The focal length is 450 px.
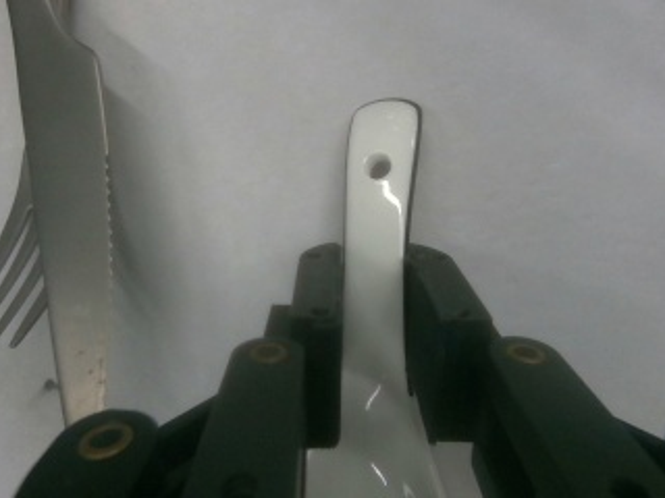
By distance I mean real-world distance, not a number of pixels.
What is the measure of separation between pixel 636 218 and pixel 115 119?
0.451 ft

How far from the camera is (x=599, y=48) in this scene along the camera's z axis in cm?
11.5

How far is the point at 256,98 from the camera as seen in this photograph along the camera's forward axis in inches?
4.70

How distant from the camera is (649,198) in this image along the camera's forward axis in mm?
112

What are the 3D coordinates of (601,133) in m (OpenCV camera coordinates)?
(0.068, -0.029, 0.113)

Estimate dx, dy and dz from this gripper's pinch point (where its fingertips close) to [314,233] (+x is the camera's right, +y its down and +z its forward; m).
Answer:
(-0.013, -0.011, 0.004)

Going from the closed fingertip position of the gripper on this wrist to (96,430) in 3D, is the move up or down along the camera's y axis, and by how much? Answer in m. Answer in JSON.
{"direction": "down", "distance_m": 0.017}

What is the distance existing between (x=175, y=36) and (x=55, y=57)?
0.03m

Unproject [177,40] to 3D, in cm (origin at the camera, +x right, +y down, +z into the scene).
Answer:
(-4.2, -5.7, 12.2)

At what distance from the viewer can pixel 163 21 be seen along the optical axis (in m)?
0.12

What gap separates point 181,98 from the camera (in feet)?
0.40

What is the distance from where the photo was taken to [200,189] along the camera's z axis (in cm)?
11.9

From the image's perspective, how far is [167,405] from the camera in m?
0.11

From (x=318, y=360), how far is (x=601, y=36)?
0.11 m

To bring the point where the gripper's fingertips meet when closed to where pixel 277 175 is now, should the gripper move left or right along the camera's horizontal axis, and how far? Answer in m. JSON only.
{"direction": "left", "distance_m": 0.023}

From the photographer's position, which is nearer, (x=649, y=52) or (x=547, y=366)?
(x=547, y=366)

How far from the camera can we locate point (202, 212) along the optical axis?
0.12 m

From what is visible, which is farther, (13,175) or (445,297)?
(13,175)

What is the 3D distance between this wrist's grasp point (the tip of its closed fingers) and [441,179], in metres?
0.03

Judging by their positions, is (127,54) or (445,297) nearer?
(445,297)

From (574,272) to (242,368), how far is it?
0.289ft

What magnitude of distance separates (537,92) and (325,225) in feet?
0.21

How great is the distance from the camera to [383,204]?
0.308 feet

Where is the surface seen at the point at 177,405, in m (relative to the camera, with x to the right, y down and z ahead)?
(-0.039, 0.040, 0.114)

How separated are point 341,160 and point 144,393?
77 millimetres
